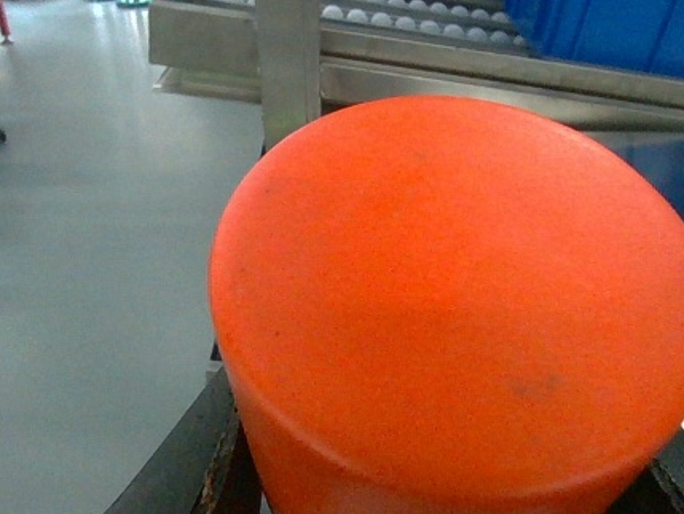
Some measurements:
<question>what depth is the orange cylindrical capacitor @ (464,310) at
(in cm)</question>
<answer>Depth: 6.1 cm.</answer>
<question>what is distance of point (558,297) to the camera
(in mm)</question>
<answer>That's 62 mm.</answer>
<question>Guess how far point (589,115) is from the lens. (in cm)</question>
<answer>Point (589,115) sits about 73.8 cm away.</answer>
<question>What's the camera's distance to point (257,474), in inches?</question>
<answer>Depth: 3.3 in.</answer>
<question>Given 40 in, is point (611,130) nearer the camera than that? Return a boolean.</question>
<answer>True</answer>
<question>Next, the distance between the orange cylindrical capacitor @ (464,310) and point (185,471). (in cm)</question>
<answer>approx 3.7 cm</answer>
